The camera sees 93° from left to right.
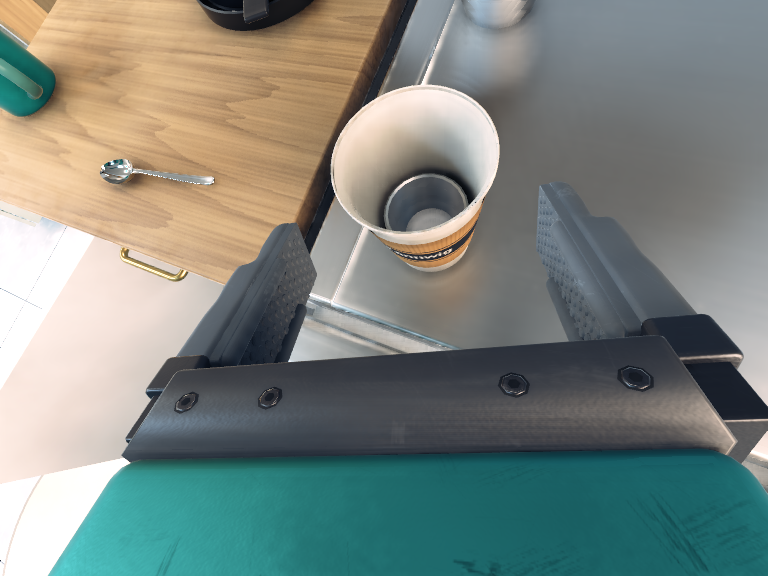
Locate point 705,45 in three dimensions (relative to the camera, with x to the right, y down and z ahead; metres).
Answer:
(0.253, -0.191, 0.288)

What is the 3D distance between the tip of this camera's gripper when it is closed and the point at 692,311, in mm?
95

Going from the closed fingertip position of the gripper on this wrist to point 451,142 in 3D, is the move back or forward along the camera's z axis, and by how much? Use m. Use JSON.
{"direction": "forward", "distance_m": 0.080}

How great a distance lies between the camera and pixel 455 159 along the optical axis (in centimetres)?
24.3

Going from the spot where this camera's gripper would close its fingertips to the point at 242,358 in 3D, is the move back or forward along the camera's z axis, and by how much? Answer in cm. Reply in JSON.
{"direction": "back", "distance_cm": 4.7}

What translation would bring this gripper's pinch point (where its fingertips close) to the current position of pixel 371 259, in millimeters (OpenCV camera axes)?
(-24, -2, 155)

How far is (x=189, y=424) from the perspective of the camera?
67mm

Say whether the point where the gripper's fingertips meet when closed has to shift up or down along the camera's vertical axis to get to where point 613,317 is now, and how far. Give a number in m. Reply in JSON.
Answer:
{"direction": "down", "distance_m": 0.029}

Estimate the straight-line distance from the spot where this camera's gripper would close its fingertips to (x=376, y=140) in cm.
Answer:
10.5

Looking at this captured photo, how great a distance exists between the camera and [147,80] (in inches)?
16.80

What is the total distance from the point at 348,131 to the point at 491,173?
0.09 metres

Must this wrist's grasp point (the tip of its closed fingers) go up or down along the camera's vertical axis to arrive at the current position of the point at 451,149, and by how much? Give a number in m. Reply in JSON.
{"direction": "up", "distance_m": 0.068}

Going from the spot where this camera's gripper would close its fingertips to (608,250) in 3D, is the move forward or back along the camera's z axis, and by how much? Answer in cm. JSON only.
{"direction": "back", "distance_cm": 5.6}

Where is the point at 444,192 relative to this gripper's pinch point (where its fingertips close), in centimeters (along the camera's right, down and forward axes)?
(3.3, -5.0, 12.4)

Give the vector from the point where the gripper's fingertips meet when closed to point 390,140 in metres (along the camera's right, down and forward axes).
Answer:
(-0.009, -0.072, 0.083)

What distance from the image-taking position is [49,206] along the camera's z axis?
0.41 meters

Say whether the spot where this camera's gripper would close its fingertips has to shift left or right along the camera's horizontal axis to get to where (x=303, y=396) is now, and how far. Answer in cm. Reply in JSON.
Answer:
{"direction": "left", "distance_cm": 2.8}

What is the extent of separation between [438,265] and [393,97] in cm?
11.4

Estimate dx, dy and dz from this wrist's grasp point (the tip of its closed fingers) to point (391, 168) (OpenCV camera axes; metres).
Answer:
(-0.008, -0.061, 0.103)

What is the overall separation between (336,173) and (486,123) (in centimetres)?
8.4
